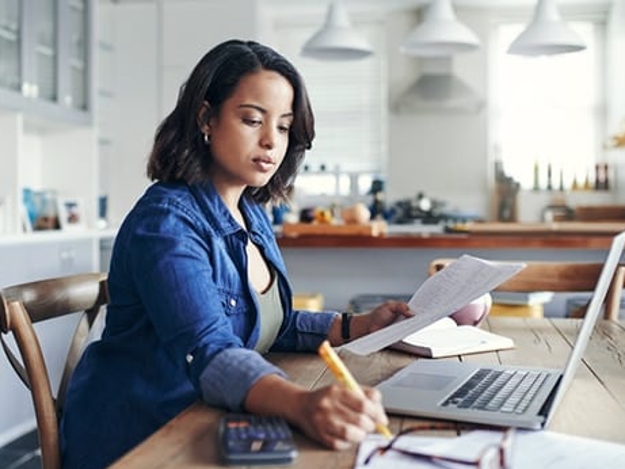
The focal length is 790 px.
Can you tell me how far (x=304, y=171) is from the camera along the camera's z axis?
680 centimetres

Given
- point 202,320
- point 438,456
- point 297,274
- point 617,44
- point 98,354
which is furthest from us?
point 617,44

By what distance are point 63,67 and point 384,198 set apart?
3.28m

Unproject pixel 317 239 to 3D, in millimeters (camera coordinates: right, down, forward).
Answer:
(23, 20, 3372)

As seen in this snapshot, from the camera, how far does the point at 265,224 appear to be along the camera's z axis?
5.02ft

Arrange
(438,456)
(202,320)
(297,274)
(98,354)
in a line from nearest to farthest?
(438,456) → (202,320) → (98,354) → (297,274)

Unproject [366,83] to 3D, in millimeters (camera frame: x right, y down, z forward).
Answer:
(459, -1282, 6725)

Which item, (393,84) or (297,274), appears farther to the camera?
(393,84)

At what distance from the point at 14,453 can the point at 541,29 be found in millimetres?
3185

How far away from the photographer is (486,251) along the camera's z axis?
3.39 m

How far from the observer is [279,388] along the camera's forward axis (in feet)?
2.91

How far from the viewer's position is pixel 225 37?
580cm

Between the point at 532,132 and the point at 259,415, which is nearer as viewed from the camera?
the point at 259,415

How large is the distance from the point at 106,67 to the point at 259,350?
4909mm

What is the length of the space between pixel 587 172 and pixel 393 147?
1.63 metres

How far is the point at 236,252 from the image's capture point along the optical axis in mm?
1265

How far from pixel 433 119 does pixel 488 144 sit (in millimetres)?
496

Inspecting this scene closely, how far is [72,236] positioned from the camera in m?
3.78

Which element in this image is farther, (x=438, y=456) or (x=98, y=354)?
(x=98, y=354)

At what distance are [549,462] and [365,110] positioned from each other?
6106 millimetres

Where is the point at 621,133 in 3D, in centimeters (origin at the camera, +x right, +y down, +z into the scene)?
(234, -77, 610)

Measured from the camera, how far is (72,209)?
416cm

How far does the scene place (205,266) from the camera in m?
1.09
